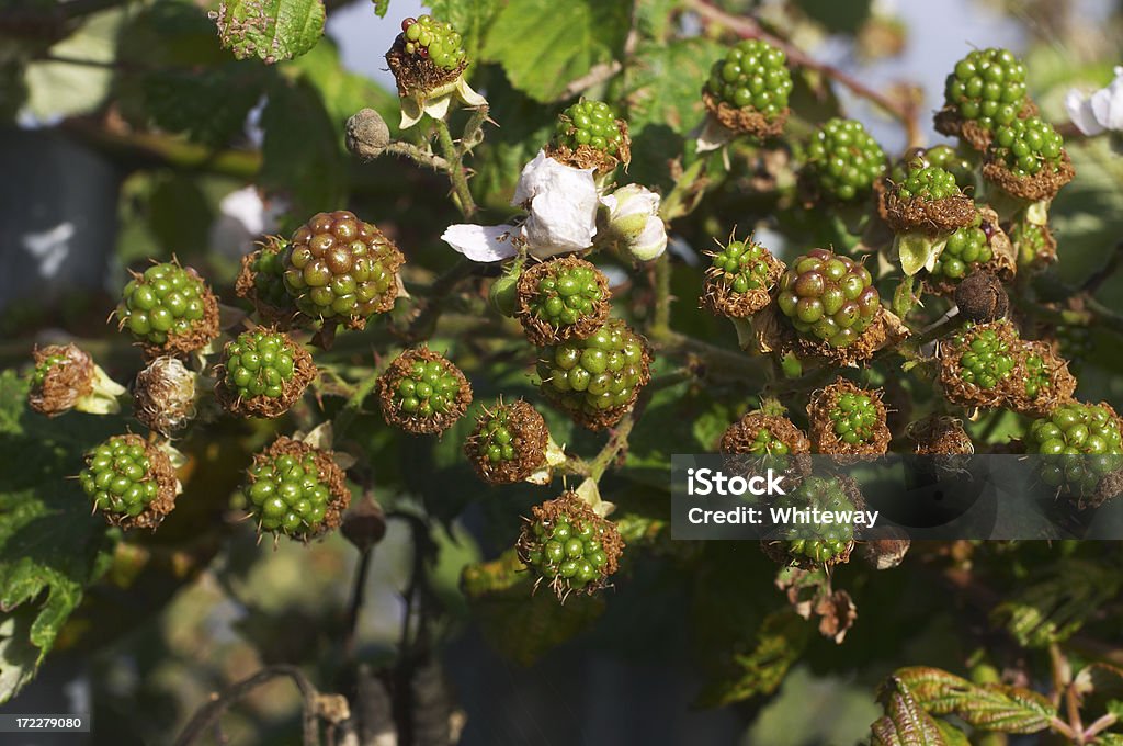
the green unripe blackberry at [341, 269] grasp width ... 1.5 centimetres
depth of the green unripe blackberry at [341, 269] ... 21.0 centimetres
